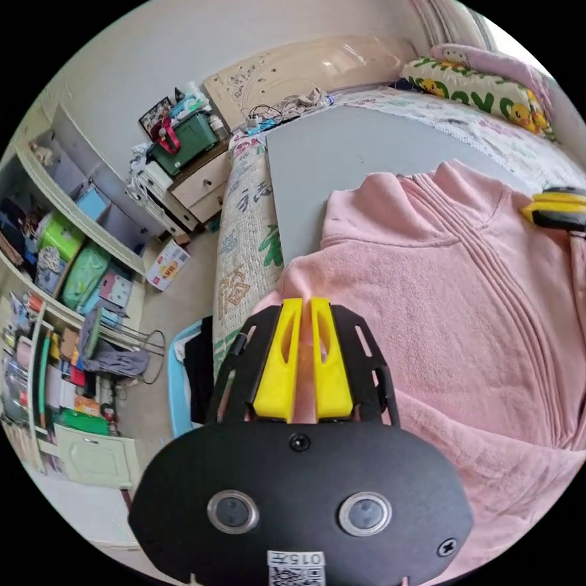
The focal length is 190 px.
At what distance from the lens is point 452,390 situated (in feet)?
0.453

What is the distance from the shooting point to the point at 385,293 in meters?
0.225

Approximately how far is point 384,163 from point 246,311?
48.2 cm

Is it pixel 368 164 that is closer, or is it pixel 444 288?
pixel 444 288

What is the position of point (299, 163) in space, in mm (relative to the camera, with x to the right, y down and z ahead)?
(16, -422, 523)

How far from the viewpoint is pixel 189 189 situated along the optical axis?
150.5cm

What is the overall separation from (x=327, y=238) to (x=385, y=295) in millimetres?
121

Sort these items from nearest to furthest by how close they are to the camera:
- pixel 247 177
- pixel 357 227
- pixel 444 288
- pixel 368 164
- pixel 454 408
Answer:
pixel 454 408, pixel 444 288, pixel 357 227, pixel 368 164, pixel 247 177

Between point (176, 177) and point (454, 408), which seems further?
point (176, 177)

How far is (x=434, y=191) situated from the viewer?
242 millimetres

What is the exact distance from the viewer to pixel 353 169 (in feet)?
1.295

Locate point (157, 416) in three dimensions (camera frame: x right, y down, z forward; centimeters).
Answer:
(-124.6, 110.0, 118.5)

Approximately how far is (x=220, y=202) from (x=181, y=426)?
191.0cm

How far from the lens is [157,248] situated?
2594 mm

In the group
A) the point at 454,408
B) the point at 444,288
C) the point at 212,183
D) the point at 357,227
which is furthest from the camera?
the point at 212,183

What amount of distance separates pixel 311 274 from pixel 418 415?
218 millimetres

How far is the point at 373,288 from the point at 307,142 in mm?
731

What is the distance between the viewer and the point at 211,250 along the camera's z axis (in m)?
1.807

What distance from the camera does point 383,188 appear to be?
263mm

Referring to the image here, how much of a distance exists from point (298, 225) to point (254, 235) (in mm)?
143

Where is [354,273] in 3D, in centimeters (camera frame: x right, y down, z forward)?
(8.4, -2.7, 24.4)

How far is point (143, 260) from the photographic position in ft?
7.346

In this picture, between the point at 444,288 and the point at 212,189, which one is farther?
the point at 212,189
